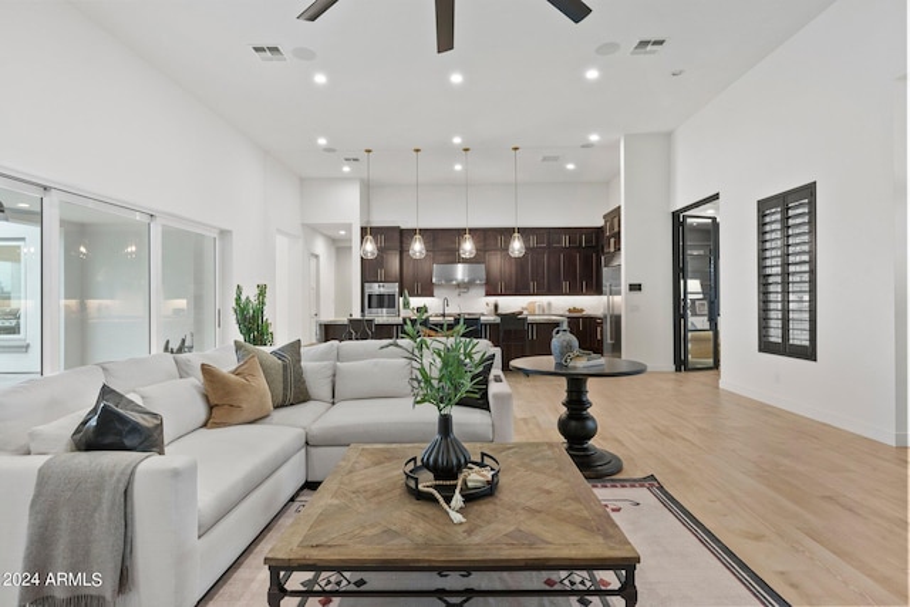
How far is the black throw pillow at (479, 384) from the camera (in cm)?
326.8
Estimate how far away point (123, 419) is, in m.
1.795
